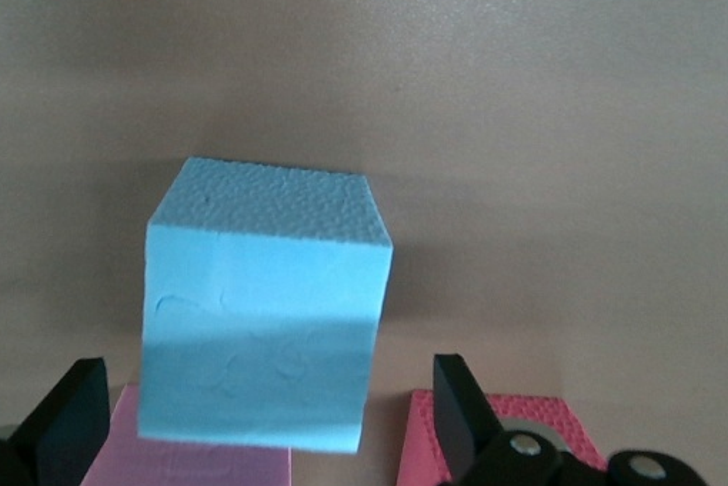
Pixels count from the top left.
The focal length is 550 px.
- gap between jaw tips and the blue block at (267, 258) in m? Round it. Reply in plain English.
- 0.05 m from the fingertips.
